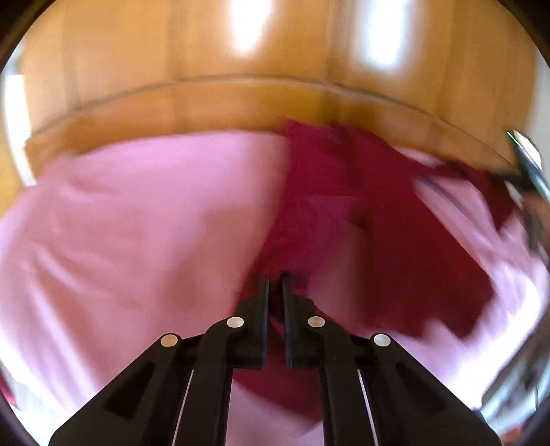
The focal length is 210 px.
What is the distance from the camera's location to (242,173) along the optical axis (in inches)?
13.23

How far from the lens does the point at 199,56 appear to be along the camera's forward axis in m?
0.370

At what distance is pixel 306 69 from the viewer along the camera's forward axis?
41.2 cm

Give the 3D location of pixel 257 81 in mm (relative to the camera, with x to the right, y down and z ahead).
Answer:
(-44, -369, 438)

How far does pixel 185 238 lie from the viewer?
240mm

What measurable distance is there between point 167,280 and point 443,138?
84.4cm

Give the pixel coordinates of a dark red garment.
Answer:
(344, 213)

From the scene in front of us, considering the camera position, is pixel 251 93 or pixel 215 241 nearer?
pixel 215 241

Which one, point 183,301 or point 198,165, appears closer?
point 183,301

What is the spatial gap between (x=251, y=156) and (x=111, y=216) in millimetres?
268

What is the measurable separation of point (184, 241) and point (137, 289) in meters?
0.082

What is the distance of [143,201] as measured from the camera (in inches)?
11.17

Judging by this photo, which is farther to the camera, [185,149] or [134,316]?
[185,149]

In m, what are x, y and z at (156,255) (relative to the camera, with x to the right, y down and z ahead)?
(-0.141, 0.032, 0.222)

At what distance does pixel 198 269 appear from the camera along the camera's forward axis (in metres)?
0.213

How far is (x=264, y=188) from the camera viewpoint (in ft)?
1.022

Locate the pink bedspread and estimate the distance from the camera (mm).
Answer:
(138, 223), 254 mm

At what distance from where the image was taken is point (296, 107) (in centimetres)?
49.0

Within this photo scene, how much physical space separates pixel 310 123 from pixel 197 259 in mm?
478
